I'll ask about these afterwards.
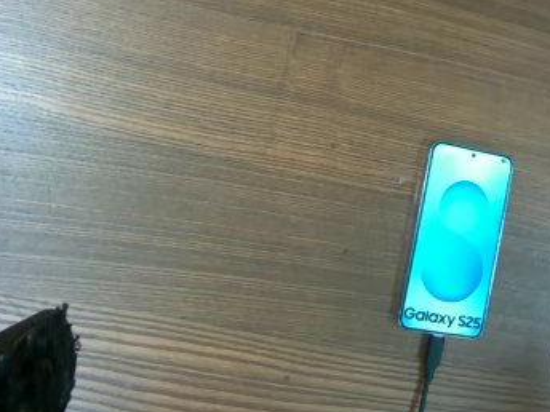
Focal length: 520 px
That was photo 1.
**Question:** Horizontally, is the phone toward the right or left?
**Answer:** right

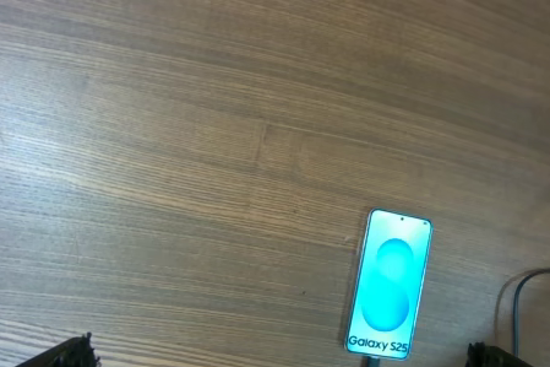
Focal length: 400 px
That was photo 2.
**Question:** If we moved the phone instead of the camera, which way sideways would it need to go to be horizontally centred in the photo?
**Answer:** left

